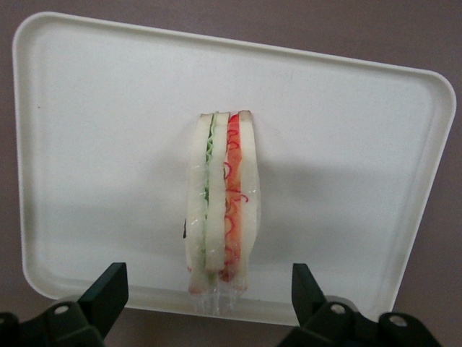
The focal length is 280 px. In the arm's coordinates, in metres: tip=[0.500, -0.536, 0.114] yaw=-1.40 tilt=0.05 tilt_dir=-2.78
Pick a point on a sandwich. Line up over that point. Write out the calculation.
Sandwich: at (221, 225)
Where the gripper would land: (213, 253)
Gap right in the picture ~ 0.006 m
Gap up in the picture ~ 0.015 m
Picture right, in the arm's axes = (cos(yaw), sin(yaw)) = (cos(-1.40), sin(-1.40)) = (0.170, -0.985)
Picture up, in the arm's axes = (-sin(yaw), cos(yaw)) = (0.985, 0.170)
Move = gap right * picture right + gap up * picture up = 0.006 * (0.170, -0.985) + 0.015 * (0.985, 0.170) = (0.016, -0.003) m
Target = tip + move = (0.500, -0.536) + (0.016, -0.003) = (0.516, -0.539) m
Length of the move = sqrt(0.016**2 + (-0.003)**2) = 0.016 m
Lined up before moving (within 0.02 m)? 0.016 < 0.02, so yes
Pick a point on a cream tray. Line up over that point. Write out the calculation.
Cream tray: at (109, 144)
Where the gripper would land: (213, 253)
Gap right in the picture ~ -0.100 m
Gap up in the picture ~ 0.061 m
Picture right, in the arm's axes = (cos(yaw), sin(yaw)) = (cos(-1.40), sin(-1.40)) = (0.170, -0.985)
Picture up, in the arm's axes = (-sin(yaw), cos(yaw)) = (0.985, 0.170)
Move = gap right * picture right + gap up * picture up = -0.100 * (0.170, -0.985) + 0.061 * (0.985, 0.170) = (0.043, 0.109) m
Target = tip + move = (0.500, -0.536) + (0.043, 0.109) = (0.543, -0.427) m
Length of the move = sqrt(0.043**2 + 0.109**2) = 0.117 m
Lined up before moving (within 0.02 m)? 0.117 >= 0.02, so no
